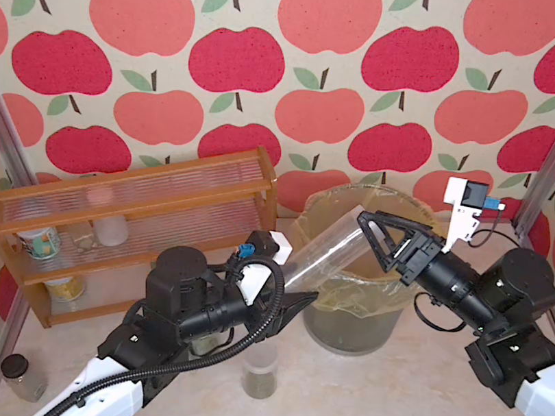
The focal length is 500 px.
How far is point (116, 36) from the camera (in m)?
0.932
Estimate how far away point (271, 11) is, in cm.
90.3
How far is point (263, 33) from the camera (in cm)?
93.3
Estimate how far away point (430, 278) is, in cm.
61.2
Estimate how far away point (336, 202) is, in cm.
91.9
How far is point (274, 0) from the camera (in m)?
0.890
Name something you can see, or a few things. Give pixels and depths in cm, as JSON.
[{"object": "small glass jar on shelf", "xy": [86, 247], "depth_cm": 96.5}, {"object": "yellow container lower shelf", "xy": [64, 290], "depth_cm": 103.8}, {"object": "small black lid spice jar", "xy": [31, 386], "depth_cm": 91.0}, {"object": "white bottle on shelf", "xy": [112, 231], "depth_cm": 96.9}]
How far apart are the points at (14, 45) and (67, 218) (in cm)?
36.9
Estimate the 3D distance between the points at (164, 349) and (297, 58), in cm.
67.2
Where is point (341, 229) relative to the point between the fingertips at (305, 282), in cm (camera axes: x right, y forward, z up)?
4.2, -3.9, 7.0
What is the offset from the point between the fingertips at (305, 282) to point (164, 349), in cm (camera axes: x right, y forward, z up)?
-17.1, -13.6, -7.2
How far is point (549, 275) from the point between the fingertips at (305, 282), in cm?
29.1
